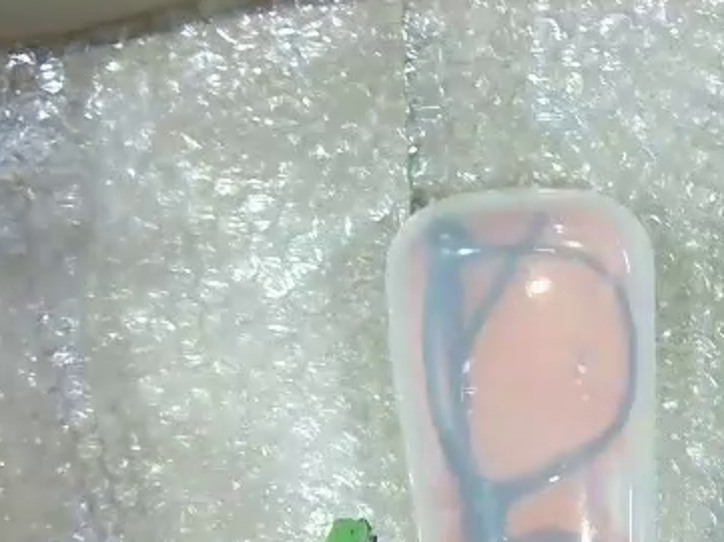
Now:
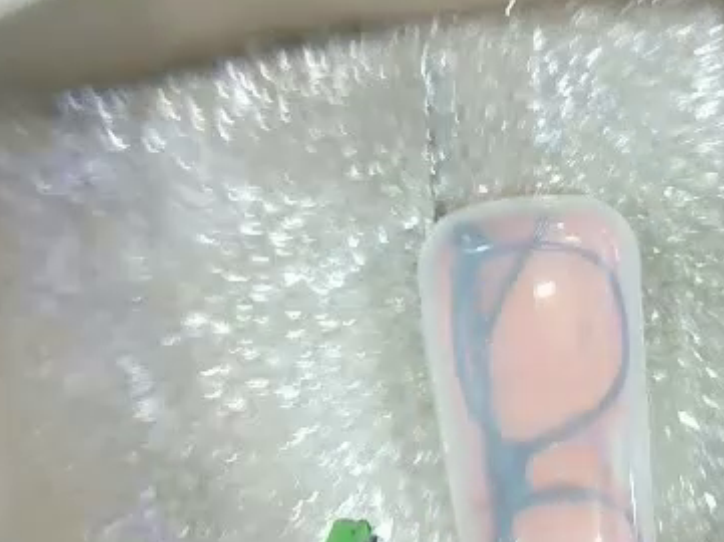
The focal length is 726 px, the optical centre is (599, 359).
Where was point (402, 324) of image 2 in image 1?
[368, 331]
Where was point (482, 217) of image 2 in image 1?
[466, 211]
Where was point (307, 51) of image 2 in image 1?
[271, 5]
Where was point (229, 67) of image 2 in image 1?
[181, 22]
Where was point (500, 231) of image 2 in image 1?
[487, 229]
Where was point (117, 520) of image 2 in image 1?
[47, 538]
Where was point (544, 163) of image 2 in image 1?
[543, 149]
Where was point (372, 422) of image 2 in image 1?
[331, 444]
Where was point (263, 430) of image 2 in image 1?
[210, 446]
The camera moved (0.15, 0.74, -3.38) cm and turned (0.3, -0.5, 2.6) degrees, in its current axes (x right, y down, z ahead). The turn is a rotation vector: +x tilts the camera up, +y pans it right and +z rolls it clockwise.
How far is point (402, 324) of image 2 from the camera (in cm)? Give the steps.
Same point in image 1: (368, 331)
Lens distortion: too large to triangulate
Depth ≈ 21.5 cm
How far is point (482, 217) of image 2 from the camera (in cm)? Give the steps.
Same point in image 1: (466, 211)
Lens distortion: small
Without the rotation = (466, 211) rotated by (-0.3, 0.5, -2.6) degrees = (466, 221)
Shift in x = 466 - 482 = -16 px
Pixels from centre = 466 - 599 = -133 px
Depth = (focal length · move right - pixels from centre · move ahead) / shift = (726 · 0.15 - (-133) · (-3.38)) / (-16) = (108.9 - 449.54) / (-16) = -340.64 / (-16) = 21.3 cm
